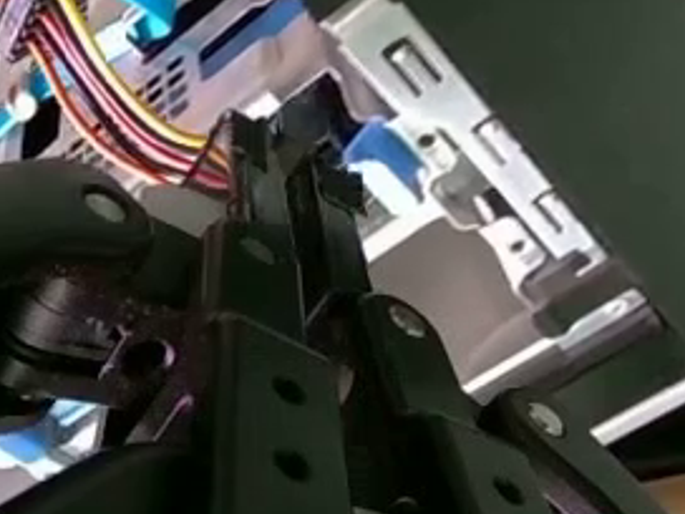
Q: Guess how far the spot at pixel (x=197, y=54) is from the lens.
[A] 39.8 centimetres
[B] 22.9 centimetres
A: [B]
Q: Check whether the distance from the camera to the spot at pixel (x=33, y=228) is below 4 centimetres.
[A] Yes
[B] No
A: [B]
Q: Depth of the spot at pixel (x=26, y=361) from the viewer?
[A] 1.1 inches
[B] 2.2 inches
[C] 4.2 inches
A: [C]
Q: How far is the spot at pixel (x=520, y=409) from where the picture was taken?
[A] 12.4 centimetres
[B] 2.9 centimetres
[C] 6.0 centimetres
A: [A]
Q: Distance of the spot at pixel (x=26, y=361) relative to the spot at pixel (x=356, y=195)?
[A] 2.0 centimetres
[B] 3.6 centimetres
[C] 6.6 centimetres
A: [C]
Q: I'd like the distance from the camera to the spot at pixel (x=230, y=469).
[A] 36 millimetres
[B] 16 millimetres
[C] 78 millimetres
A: [C]
